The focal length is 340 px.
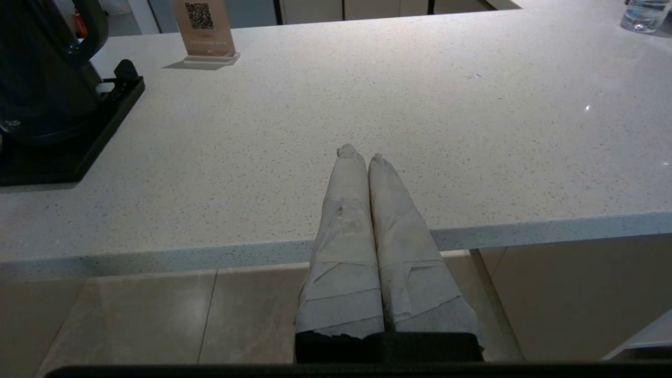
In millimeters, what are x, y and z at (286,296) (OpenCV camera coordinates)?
(-188, 406, 1304)

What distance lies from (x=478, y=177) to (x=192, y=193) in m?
0.317

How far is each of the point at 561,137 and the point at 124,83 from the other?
0.634 m

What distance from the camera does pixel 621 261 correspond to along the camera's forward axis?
1.922ft

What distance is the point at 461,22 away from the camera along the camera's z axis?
2.285 feet

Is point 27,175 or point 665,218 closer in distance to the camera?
point 665,218

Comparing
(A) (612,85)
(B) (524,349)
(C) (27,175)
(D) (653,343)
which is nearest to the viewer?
(C) (27,175)

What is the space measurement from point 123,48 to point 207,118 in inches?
14.07

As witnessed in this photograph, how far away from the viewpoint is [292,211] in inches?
13.71

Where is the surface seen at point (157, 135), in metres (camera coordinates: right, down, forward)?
(-0.243, -0.075, 0.458)

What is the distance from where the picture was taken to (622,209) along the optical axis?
13.19 inches

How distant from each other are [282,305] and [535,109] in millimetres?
1092

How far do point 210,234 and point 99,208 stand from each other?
14.1 cm

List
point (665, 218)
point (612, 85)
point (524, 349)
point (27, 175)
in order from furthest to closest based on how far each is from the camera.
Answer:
point (524, 349), point (612, 85), point (27, 175), point (665, 218)

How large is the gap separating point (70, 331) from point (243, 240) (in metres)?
1.318

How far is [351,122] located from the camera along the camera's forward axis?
0.457 metres

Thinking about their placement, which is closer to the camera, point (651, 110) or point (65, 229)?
point (65, 229)

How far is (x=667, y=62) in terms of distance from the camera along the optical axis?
53.4 centimetres

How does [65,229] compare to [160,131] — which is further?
[160,131]

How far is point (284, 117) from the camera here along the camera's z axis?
0.475 meters

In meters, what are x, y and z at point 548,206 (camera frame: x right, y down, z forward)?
(0.217, 0.015, 0.341)

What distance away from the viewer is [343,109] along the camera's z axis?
0.480m

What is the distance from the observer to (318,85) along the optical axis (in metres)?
0.533
